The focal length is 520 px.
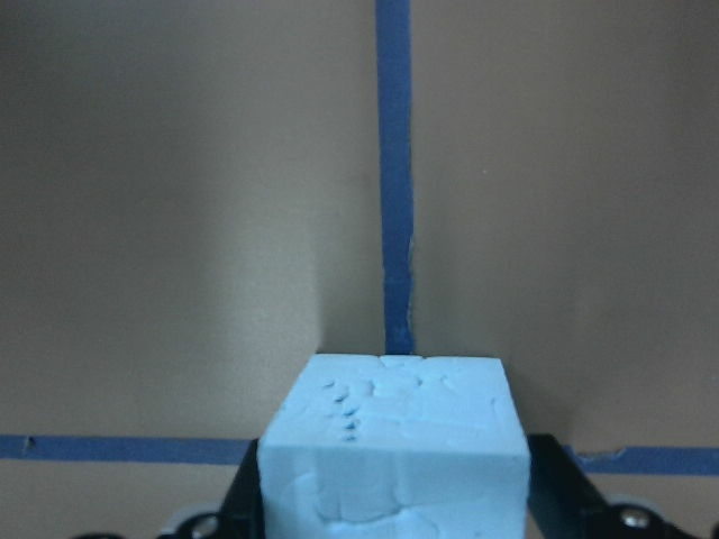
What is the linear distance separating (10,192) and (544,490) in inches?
7.61

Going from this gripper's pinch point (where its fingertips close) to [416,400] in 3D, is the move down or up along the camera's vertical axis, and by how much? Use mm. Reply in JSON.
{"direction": "up", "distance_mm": 23}

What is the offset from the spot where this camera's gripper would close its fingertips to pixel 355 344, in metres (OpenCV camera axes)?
(-0.014, -0.033, 0.012)

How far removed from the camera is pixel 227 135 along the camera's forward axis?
0.17 meters

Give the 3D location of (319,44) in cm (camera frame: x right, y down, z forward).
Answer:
(-1.3, -6.8, 15.7)

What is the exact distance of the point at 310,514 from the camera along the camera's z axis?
0.388 feet

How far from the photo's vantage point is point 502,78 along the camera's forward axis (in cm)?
15.2

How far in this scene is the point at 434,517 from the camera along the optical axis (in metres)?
0.11

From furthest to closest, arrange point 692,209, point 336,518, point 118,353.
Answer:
point 118,353 → point 692,209 → point 336,518

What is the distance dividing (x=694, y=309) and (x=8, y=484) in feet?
0.83

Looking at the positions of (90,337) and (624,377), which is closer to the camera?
(624,377)

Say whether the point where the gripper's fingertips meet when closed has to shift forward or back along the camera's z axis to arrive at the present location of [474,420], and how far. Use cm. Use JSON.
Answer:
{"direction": "back", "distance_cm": 3.5}

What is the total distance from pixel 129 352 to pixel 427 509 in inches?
4.76

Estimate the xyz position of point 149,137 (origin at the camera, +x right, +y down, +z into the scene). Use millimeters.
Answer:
(-69, -43, 169)

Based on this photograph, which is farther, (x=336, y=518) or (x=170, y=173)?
(x=170, y=173)

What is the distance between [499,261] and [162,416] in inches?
5.07

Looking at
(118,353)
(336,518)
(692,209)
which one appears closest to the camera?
(336,518)

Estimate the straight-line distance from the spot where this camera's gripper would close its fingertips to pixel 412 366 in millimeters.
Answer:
28

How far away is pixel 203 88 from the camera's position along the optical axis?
16.4 cm

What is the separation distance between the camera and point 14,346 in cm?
19.0

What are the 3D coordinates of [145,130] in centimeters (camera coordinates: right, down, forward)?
(-7.0, -4.5, 16.9)

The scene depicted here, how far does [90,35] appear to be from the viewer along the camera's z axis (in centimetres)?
16.6

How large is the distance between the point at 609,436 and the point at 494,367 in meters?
0.05

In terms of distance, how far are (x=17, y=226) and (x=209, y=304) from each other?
0.07m

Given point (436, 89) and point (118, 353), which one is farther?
point (118, 353)

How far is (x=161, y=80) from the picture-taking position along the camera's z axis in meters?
0.17

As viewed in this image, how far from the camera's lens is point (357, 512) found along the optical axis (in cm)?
11.6
